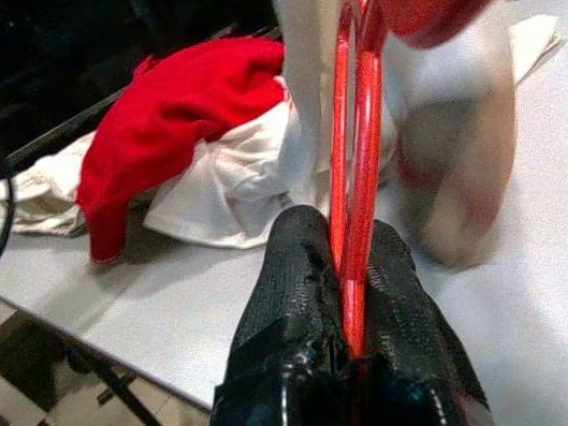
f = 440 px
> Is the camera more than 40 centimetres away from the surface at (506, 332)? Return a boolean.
false
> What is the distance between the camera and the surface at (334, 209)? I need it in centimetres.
8.6
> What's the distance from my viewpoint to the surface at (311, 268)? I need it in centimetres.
6.9
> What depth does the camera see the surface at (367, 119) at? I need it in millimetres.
63
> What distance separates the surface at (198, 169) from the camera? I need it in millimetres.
387
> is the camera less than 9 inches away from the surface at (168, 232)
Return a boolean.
false
